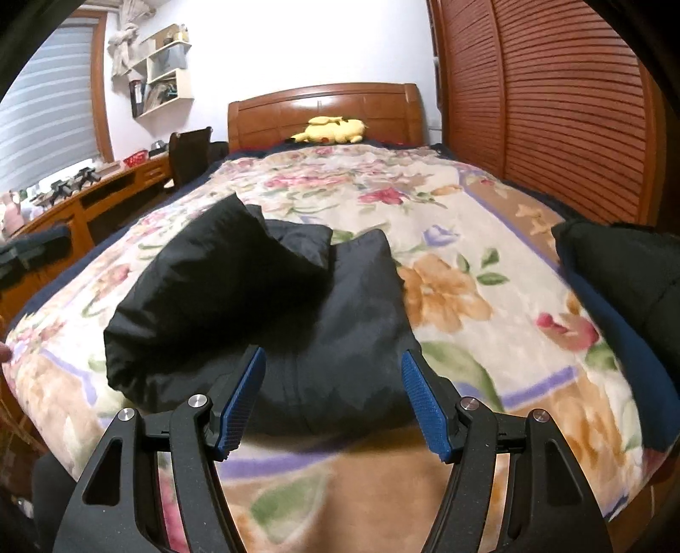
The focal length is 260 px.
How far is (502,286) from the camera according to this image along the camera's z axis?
1.011ft

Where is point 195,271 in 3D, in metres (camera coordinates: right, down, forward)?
(-0.094, -0.007, 0.163)

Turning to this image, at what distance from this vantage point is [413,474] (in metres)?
0.136

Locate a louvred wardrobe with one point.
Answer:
(553, 106)

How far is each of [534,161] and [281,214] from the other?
0.819 metres

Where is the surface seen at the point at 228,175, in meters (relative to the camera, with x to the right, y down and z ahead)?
(-0.600, -0.614, 1.330)

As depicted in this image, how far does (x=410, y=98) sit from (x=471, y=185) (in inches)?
56.64

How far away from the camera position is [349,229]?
0.516 m

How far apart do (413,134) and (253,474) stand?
2.017 meters

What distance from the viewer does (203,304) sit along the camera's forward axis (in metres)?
0.174

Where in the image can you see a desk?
(85, 196)

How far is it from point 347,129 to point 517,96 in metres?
1.116

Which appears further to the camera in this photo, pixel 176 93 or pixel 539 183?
pixel 176 93

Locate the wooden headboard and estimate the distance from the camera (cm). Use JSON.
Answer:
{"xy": [323, 106], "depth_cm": 158.9}

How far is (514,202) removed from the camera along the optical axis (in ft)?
1.548

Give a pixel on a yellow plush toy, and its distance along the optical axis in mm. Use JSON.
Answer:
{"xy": [334, 130], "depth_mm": 1484}

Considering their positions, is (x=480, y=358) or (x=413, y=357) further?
(x=480, y=358)

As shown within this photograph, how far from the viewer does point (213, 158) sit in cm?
158.1

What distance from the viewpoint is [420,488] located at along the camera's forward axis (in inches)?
4.97

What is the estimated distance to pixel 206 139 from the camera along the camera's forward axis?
1.395 metres

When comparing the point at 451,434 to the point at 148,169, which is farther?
the point at 148,169
